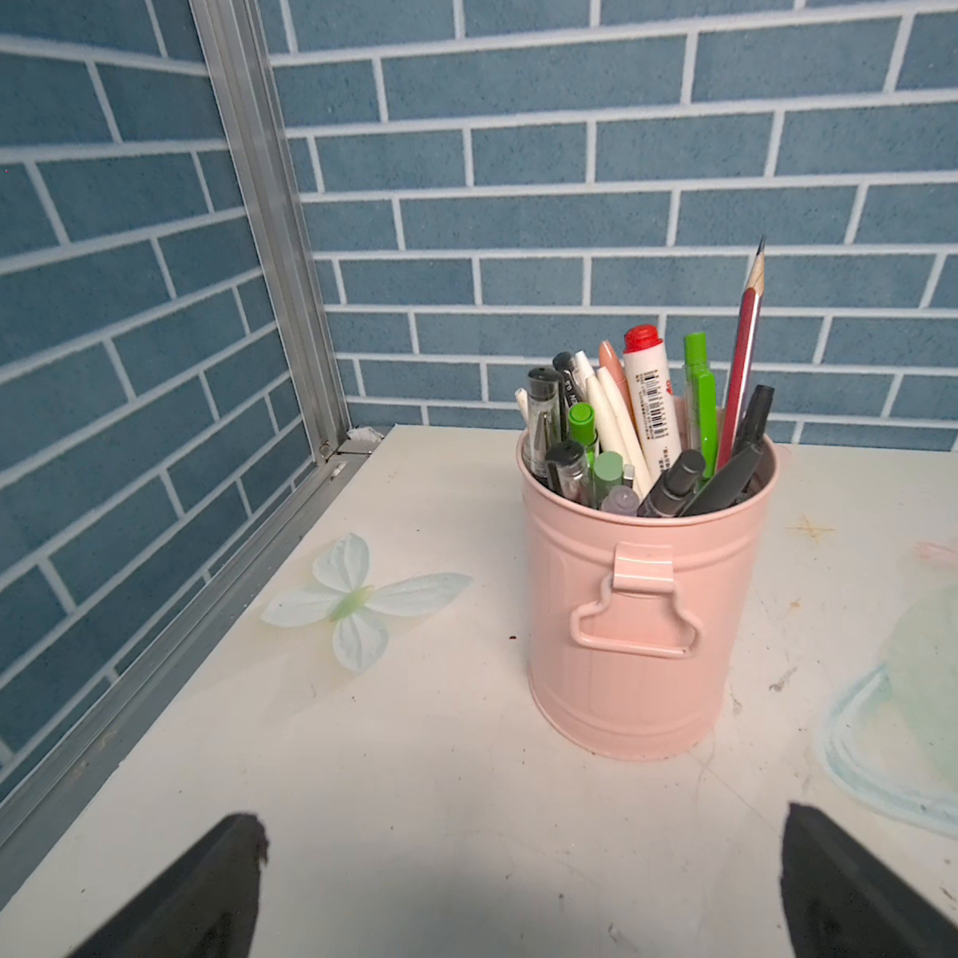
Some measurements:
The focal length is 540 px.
Prompt: Determine whether the gripper is lined up with the pink cup to a tolerance of 0.83 in. (yes/no)
Response: No

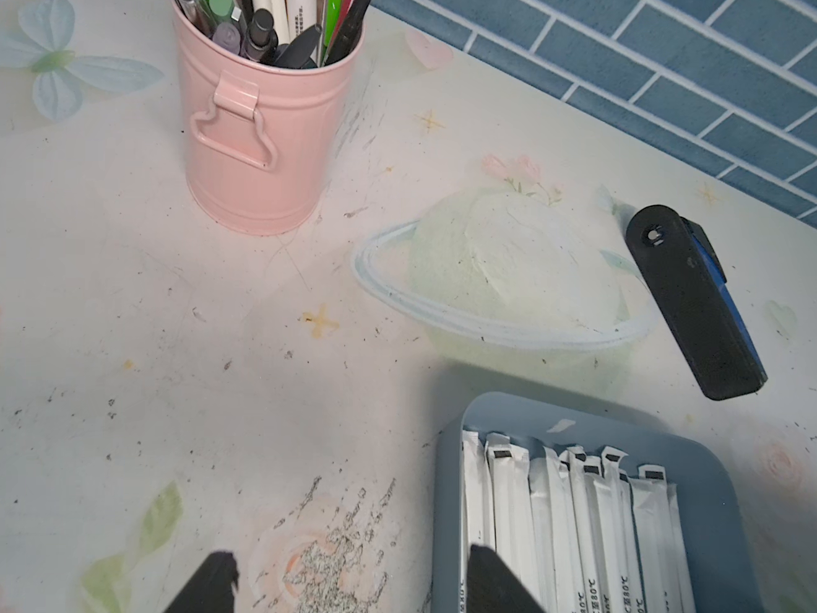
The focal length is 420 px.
Prompt: Determine whether the gripper is lined up with the pink cup to a tolerance of 2 in. (yes/no)
Response: No

